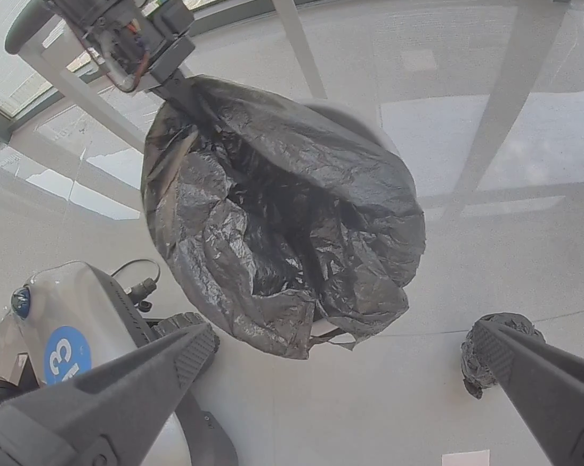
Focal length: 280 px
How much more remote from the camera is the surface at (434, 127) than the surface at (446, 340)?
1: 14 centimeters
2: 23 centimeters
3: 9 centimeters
3
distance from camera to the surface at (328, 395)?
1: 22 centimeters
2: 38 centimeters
2
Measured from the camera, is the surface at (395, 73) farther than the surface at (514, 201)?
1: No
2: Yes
2
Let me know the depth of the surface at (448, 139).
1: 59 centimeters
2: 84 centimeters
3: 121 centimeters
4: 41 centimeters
4
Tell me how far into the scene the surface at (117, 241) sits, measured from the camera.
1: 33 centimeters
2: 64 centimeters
2
